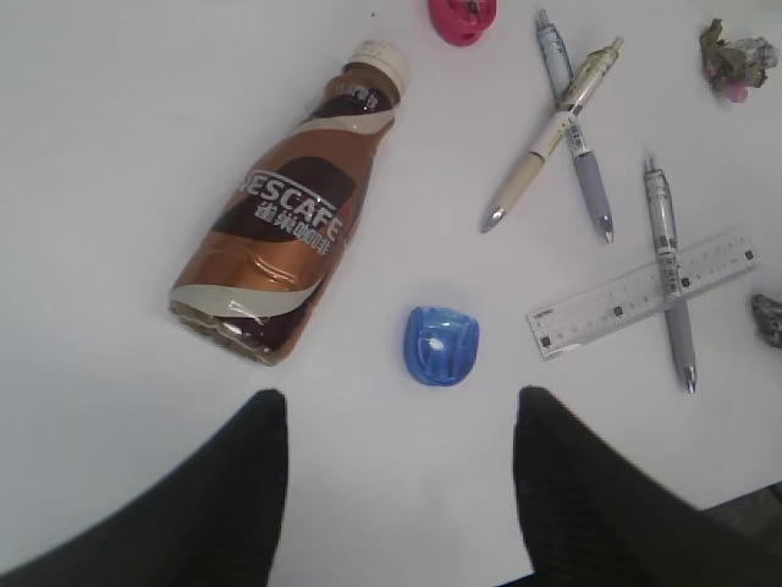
The blue pencil sharpener sits 18.6 cm from the gripper's fingertips.
The left/right gap between the gripper fingers and the coffee measures 4.4 cm left.
Centering the tool tip on the ruler calls for a sideways translation of 12.9 cm right.
The approach-axis offset between the TCP and the coffee is 13.9 cm.
Measured from the fingertips, the pen is 30.4 cm away.
